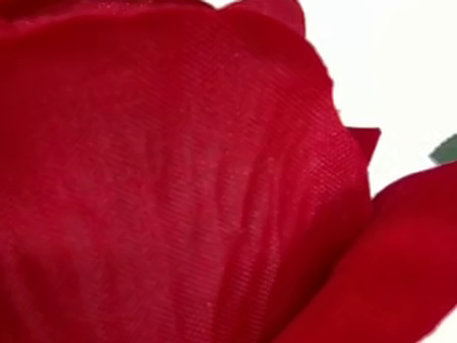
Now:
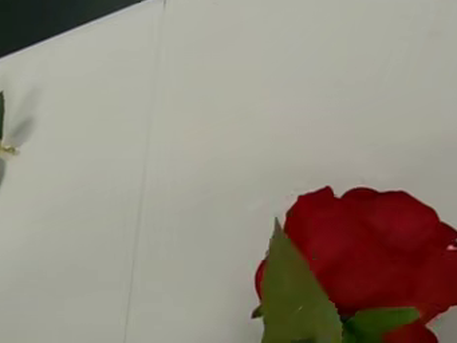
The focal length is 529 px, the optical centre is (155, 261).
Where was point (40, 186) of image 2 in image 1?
out of view
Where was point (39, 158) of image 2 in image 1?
out of view
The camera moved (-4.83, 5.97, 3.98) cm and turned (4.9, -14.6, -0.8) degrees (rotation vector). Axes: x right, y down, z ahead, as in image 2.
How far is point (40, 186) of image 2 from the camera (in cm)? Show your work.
Same point in image 1: out of view, so can't triangulate
Depth ≈ 45.4 cm
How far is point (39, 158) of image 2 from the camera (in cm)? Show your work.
Same point in image 1: out of view, so can't triangulate
Depth ≈ 46.5 cm
